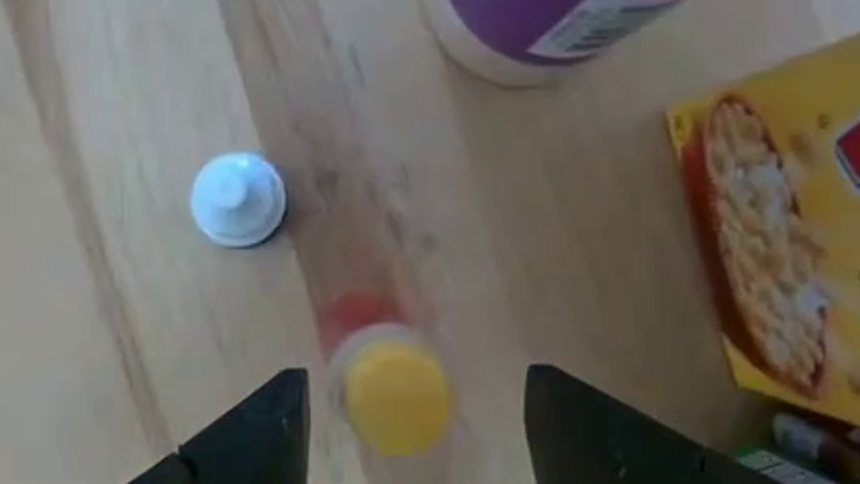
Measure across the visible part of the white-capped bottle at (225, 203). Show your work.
Actual size ≈ 1.7 cm
Edge pixels: (192, 215), (283, 184)
Apparent size = sqrt((283 - 192)^2 + (215 - 184)^2) = 96 px
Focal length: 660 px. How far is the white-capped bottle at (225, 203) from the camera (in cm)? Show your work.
Depth = focal length * actual size / apparent size = 660 * 1.7 / 96 = 11.7 cm
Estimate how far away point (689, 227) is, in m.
0.16
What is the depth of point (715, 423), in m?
0.17
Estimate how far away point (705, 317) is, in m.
0.16
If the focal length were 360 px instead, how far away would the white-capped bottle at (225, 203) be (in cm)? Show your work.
Depth = focal length * actual size / apparent size = 360 * 1.7 / 96 = 6.4 cm
